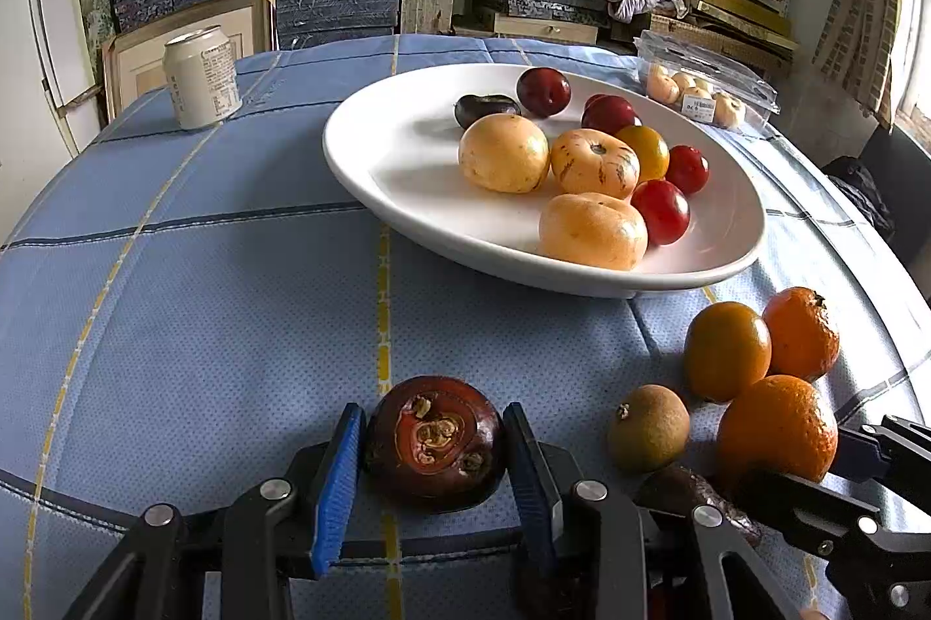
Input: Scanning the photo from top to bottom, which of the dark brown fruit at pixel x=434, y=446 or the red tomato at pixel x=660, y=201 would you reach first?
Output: The red tomato.
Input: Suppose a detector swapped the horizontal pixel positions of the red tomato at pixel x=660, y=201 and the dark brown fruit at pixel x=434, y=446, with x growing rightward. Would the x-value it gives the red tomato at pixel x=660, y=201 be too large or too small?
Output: Too small.
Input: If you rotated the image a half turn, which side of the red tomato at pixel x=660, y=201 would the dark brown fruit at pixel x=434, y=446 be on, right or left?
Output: Right.
